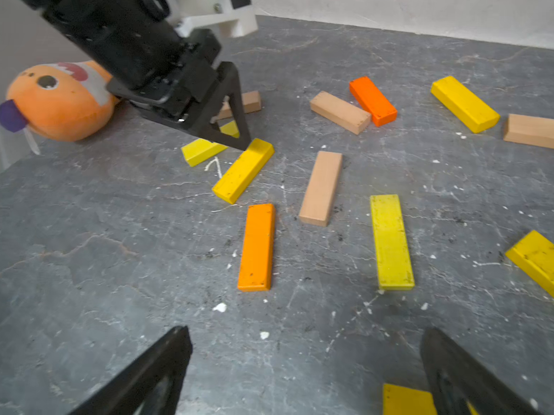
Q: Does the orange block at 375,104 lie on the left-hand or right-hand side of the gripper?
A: right
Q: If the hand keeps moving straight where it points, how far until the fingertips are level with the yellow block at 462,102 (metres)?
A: 0.266 metres
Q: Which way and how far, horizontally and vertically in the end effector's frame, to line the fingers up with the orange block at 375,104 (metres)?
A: right by 0.088 metres; up by 0.053 metres
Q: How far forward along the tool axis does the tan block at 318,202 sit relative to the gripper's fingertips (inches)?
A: 6.8 inches
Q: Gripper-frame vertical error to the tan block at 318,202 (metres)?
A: down by 0.030 metres
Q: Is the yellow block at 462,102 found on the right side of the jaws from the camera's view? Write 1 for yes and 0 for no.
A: 1
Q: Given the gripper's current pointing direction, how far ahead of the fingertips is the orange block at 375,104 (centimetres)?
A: 28.9 centimetres
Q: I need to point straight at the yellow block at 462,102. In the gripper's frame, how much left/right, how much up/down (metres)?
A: right by 0.194 metres; up by 0.057 metres
